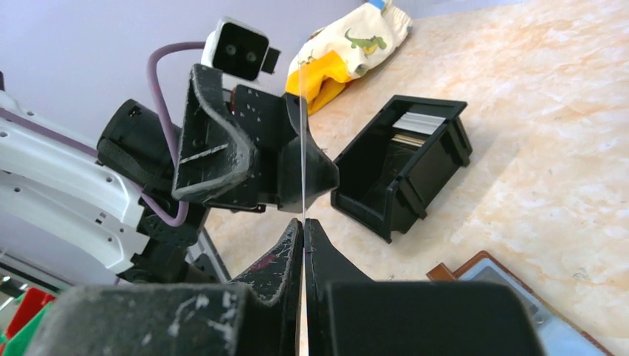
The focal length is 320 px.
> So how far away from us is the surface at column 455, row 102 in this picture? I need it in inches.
Roughly 14.9 inches.
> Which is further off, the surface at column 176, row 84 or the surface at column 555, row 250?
The surface at column 176, row 84.
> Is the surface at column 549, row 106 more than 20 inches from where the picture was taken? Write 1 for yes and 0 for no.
0
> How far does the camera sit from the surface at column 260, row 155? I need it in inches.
Roughly 10.0 inches.
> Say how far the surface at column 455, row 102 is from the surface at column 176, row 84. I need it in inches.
Roughly 22.8 inches.
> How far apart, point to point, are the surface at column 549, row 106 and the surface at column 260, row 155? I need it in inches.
Roughly 14.6 inches.
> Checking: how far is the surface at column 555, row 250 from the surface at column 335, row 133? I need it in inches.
Roughly 16.7 inches.
